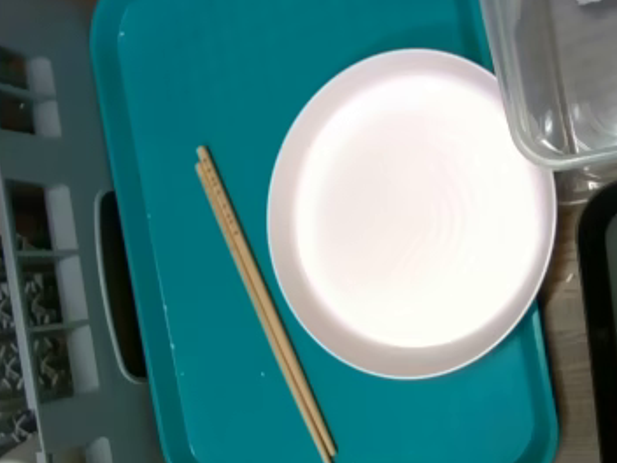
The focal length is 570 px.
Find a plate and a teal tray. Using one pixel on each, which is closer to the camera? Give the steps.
Plate: at (414, 204), depth: about 34.7 cm
Teal tray: at (216, 60), depth: about 40.9 cm
Compare the depths: 34.7 < 40.9
Closer: plate
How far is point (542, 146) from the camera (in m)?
0.27
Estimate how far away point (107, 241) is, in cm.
43.9
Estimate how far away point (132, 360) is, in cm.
44.5
